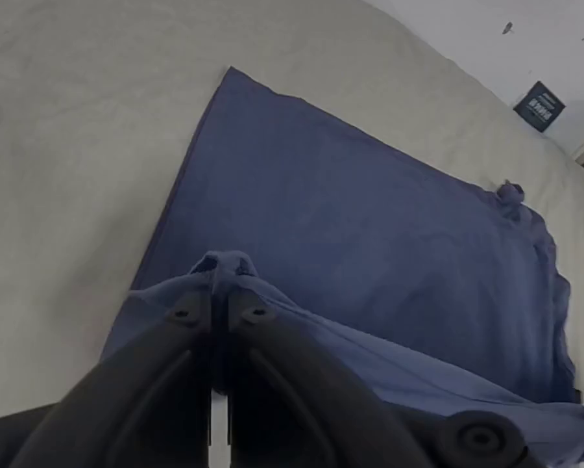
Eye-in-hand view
> Going by depth from the camera, is the point at (15, 359) the nearer one relative to the point at (433, 138)?
yes
> Going by depth from the camera, is the point at (74, 25) the nearer one relative to the point at (478, 151)?
yes
> Going by depth from the camera, is the point at (165, 256) the nearer one relative to the point at (423, 25)?
yes
> How far does the camera sit from the point at (320, 117)?
~0.431 meters
